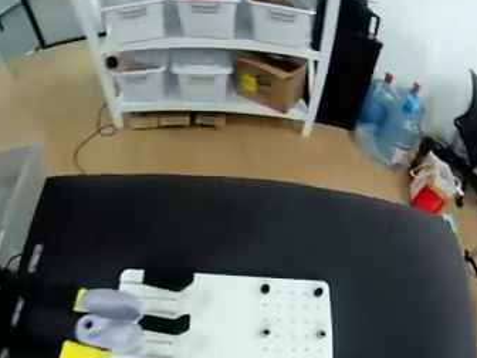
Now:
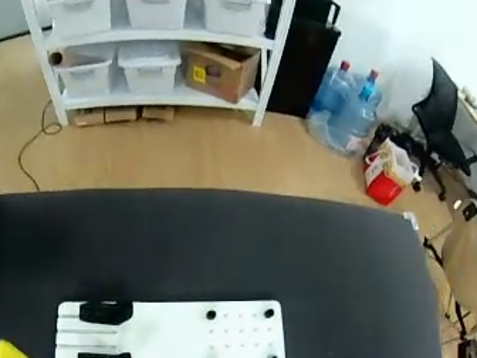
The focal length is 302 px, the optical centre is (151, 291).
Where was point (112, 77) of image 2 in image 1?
[166, 83]
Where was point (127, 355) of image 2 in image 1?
[186, 318]
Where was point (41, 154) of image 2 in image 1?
[96, 153]
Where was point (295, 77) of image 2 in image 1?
[341, 88]
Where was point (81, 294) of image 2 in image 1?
[143, 264]
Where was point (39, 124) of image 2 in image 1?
[94, 125]
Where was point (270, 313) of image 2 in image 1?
[319, 292]
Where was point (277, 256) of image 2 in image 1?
[326, 242]
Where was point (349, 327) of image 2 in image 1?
[392, 313]
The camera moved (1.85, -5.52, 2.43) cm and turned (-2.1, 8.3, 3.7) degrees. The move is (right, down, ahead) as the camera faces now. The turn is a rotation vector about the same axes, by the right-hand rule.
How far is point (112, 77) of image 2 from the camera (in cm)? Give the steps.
Match in image 1: (166, 83)
Lens distortion: too large to triangulate
Depth ≈ 130.4 cm
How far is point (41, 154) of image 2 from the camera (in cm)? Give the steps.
Match in image 1: (96, 153)
Lens distortion: too large to triangulate
Depth ≈ 146.4 cm
